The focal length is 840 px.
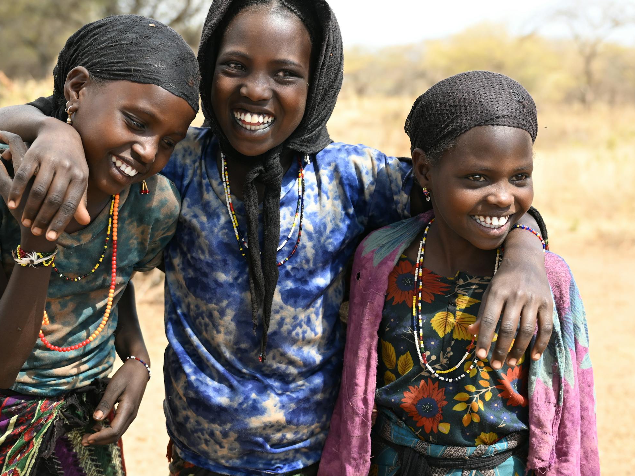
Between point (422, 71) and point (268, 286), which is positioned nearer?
point (268, 286)

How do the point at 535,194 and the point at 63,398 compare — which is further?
the point at 535,194

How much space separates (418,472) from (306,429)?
0.25 metres

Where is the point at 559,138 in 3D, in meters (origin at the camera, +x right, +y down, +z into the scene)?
(4.79, -1.98, 16.57)

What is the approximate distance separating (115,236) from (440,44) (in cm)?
3674

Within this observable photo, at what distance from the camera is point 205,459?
178cm

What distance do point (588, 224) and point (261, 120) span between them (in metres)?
8.34

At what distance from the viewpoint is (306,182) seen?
1801mm

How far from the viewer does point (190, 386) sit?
68.7 inches

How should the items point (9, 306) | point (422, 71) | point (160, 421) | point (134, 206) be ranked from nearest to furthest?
point (9, 306) → point (134, 206) → point (160, 421) → point (422, 71)

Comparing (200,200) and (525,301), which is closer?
(525,301)

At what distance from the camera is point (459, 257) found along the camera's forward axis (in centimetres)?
172

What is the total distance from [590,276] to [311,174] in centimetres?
591

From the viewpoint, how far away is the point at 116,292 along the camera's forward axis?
1700 mm

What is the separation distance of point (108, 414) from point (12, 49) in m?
25.7

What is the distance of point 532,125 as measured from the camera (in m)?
1.65

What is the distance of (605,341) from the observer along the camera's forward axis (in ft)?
18.6

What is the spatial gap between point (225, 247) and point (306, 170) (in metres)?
0.25

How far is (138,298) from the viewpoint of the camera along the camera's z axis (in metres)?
5.67

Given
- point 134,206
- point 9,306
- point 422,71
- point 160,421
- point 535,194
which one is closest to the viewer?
point 9,306

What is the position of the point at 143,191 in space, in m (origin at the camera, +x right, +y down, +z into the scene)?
(-0.35, -0.09, 1.67)

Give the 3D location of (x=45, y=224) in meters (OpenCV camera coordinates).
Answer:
(-0.41, -0.02, 1.27)

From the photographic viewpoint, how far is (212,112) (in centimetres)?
173
